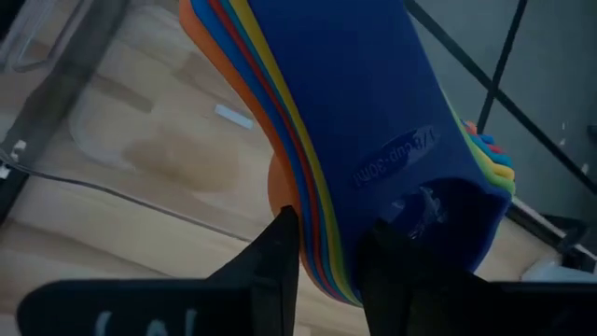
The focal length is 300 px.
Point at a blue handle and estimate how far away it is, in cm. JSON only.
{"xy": [392, 160], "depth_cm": 8.5}
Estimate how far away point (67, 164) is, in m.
0.24
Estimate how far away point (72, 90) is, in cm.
24.0
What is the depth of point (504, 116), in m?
2.09
